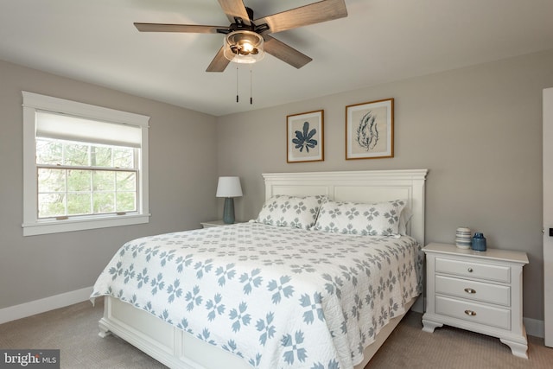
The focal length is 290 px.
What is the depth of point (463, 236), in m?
2.55
